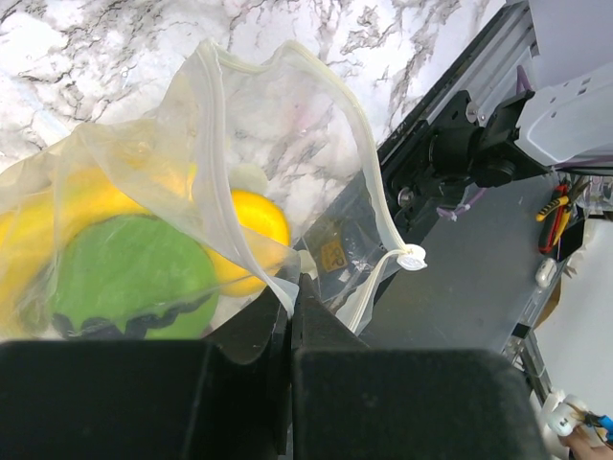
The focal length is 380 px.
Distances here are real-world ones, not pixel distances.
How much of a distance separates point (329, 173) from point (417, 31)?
0.719 ft

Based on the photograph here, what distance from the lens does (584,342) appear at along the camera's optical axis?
2248 millimetres

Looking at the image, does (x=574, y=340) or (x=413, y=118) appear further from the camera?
(x=574, y=340)

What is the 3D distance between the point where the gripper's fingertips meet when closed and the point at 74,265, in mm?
141

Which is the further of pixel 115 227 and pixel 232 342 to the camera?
pixel 115 227

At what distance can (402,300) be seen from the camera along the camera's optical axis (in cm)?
52.0

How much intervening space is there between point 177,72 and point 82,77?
0.218 feet

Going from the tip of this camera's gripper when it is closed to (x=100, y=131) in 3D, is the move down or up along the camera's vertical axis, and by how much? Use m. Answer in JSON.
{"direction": "up", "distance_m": 0.090}

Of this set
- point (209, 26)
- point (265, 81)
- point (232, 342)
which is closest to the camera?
point (232, 342)

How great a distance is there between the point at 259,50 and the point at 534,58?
53.8 cm

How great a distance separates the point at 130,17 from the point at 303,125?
0.170m

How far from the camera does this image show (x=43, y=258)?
232 millimetres

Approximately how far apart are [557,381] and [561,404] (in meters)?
1.664

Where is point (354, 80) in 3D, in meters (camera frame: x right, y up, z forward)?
(0.050, 0.169, 0.408)

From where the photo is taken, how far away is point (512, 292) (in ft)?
2.403

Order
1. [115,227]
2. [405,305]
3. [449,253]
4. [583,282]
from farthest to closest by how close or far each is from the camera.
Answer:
1. [583,282]
2. [449,253]
3. [405,305]
4. [115,227]

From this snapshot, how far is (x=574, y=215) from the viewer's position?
0.855m

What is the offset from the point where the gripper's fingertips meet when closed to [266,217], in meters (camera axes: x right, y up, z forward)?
(-0.022, 0.030, 0.100)

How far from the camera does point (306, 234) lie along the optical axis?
1.319 ft

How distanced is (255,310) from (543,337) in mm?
2822

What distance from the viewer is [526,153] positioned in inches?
14.81

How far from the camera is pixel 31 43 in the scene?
0.790 feet

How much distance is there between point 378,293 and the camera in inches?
18.99

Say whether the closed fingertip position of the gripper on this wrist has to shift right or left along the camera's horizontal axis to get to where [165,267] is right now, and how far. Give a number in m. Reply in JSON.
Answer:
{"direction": "left", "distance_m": 0.074}

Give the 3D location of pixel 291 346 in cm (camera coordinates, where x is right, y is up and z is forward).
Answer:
(-0.4, -2.4, 7.9)

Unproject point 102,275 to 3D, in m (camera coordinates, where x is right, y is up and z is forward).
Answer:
(-0.118, -0.023, 0.212)

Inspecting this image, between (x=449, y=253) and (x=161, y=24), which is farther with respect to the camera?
(x=449, y=253)
